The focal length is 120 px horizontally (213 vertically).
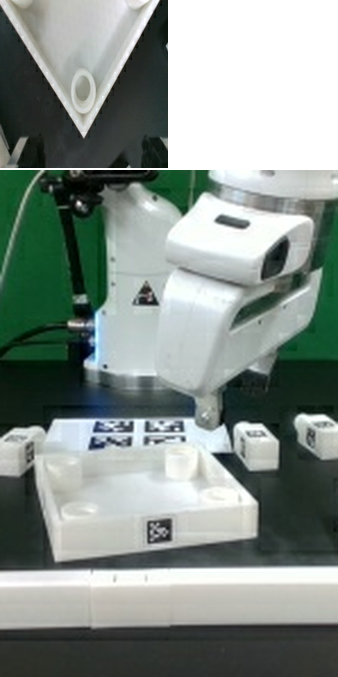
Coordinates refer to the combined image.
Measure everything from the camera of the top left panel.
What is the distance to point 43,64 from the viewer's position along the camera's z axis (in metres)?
0.15

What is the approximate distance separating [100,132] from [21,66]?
13.1cm

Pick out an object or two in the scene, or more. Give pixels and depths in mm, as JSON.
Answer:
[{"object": "round corner socket", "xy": [82, 88], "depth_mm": 176}]

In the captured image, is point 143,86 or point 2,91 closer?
point 2,91

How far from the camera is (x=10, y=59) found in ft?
0.56

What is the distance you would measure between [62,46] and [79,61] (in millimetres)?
27

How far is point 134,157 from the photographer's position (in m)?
0.20

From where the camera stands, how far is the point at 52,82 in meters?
0.15

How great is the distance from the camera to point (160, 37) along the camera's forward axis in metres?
0.19

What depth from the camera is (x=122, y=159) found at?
0.651 feet

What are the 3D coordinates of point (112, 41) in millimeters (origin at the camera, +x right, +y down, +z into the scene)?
(41, -34, 177)

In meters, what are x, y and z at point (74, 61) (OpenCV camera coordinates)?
(-0.016, -0.017, 0.174)

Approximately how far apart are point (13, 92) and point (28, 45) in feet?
0.19

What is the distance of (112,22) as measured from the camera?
175 millimetres

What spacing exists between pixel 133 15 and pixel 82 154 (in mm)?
143

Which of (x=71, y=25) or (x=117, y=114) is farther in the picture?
(x=117, y=114)

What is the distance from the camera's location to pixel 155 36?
0.19m

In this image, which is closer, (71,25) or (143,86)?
(71,25)
